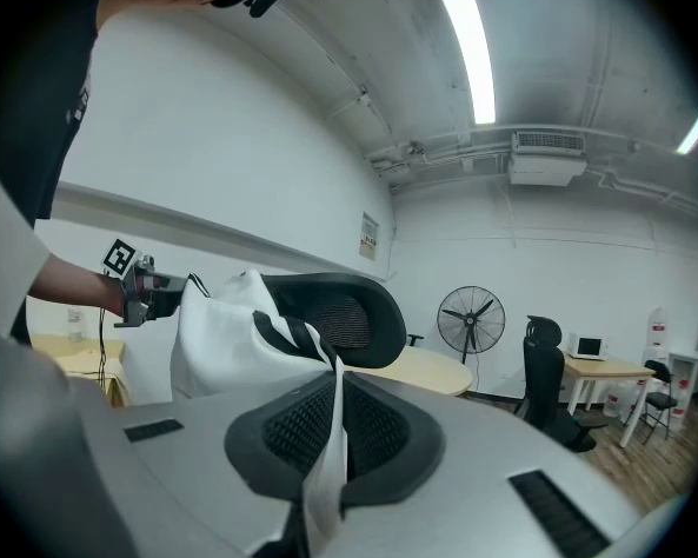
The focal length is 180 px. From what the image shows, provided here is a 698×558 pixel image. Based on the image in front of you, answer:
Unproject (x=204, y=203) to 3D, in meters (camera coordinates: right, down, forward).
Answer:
(-0.837, -0.450, 0.822)

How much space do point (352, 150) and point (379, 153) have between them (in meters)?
0.435

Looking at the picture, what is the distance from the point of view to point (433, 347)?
2.274 m

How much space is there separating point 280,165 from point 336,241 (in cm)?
86.2

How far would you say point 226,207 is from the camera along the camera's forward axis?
93.5 centimetres

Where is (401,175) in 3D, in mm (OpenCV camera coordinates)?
(827, -1609, 2524)

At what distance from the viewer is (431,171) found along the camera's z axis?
250.3 centimetres

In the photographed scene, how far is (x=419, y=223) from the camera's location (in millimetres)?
2650

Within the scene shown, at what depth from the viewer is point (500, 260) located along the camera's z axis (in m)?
1.939

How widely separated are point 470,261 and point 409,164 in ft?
5.268

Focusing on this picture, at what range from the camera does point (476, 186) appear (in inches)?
86.02

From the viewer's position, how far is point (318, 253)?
1585mm

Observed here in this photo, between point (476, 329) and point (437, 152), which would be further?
point (437, 152)

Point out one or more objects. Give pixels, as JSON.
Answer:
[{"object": "garment", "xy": [221, 331]}]

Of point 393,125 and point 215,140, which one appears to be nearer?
point 215,140

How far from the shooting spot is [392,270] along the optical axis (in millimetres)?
2792

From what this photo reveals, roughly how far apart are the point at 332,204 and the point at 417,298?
1.750 meters

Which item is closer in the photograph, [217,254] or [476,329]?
[217,254]
